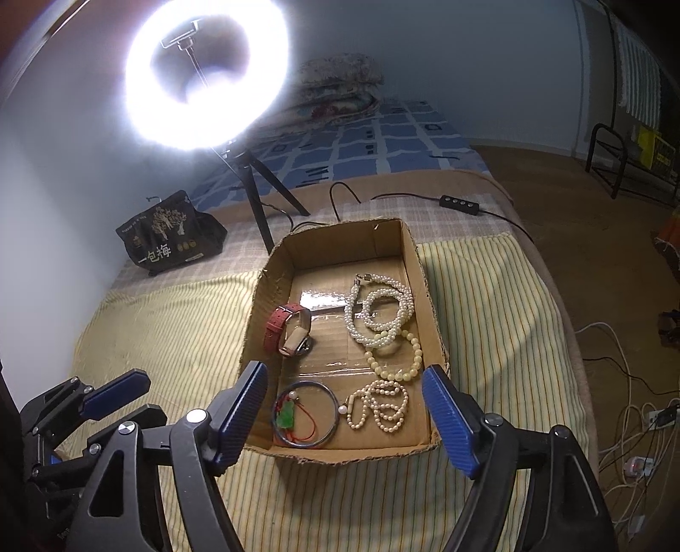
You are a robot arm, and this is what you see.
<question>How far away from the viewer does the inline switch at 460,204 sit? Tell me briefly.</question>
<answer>The inline switch at 460,204 lies at roughly 38.5cm from the camera.</answer>
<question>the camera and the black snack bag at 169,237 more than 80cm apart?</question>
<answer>no</answer>
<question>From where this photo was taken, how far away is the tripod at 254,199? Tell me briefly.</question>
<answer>The tripod at 254,199 sits 39.4cm from the camera.</answer>
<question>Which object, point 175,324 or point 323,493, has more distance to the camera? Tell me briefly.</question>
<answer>Depth comparison of point 175,324 and point 323,493: the farther is point 175,324.</answer>
